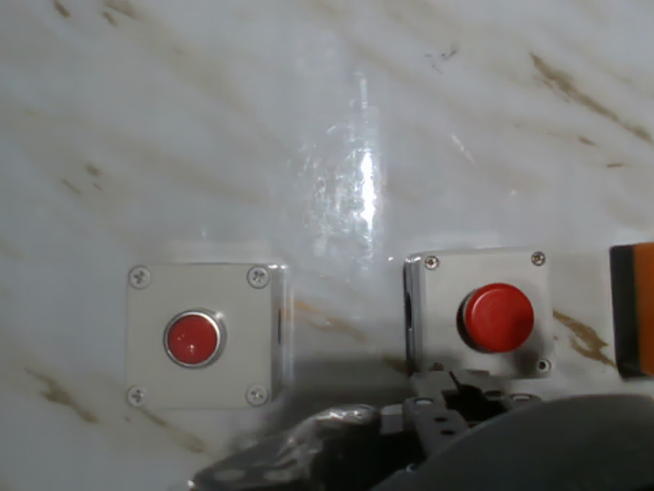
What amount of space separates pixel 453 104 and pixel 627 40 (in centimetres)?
12.3

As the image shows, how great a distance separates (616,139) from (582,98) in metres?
0.035

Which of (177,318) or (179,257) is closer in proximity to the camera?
(177,318)

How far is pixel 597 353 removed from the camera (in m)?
0.399

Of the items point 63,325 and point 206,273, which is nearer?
point 206,273

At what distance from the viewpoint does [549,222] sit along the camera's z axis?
402 mm

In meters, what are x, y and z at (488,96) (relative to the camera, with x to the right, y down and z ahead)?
(0.106, -0.098, 0.404)

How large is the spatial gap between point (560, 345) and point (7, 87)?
394mm

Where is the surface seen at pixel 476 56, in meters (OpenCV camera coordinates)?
(0.098, -0.124, 0.405)

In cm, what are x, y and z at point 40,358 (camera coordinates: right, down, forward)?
(-18.1, 7.1, 39.6)

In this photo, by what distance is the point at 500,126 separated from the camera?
40.4 centimetres

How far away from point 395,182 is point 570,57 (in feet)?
0.464

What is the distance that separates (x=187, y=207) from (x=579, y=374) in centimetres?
27.7

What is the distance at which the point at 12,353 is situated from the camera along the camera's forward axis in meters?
0.396

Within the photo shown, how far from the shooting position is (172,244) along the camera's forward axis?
0.400 m

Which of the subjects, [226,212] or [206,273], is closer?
[206,273]

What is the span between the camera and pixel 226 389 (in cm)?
31.4

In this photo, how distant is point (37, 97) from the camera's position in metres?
0.403

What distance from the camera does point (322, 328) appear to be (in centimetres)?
39.9

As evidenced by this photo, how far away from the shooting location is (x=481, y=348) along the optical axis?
0.329 meters

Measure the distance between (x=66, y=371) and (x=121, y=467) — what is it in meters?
0.070
